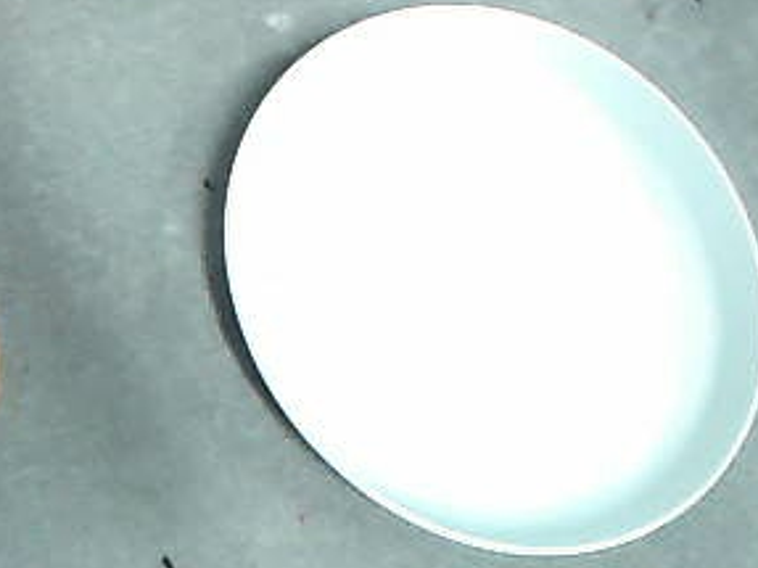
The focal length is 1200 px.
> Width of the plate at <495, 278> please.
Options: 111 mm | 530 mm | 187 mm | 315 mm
187 mm
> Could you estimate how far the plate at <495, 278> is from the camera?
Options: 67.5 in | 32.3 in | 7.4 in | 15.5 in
15.5 in
